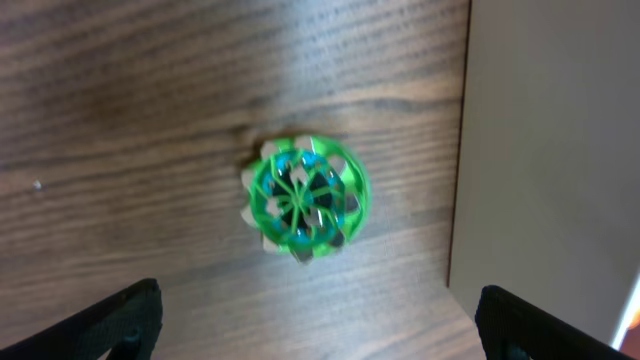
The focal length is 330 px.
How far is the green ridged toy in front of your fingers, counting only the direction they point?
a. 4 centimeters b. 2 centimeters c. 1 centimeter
a
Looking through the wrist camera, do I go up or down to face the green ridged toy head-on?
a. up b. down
a
